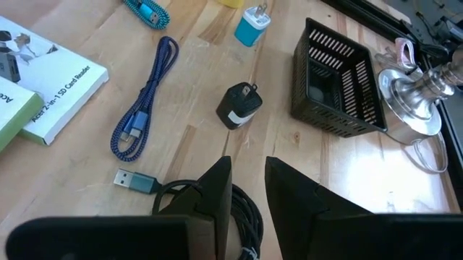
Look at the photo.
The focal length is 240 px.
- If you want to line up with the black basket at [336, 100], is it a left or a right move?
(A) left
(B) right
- (B) right
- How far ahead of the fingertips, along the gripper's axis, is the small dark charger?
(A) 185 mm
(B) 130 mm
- (B) 130 mm
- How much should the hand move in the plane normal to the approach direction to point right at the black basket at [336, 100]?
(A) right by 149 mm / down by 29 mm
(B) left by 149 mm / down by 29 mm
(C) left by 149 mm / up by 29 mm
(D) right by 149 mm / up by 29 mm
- (A) right by 149 mm / down by 29 mm
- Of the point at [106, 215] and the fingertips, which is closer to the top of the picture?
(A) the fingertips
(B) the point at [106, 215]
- (A) the fingertips
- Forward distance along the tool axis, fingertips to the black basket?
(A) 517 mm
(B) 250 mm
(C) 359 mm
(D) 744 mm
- (B) 250 mm
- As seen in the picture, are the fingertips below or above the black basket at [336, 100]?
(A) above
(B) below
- (B) below
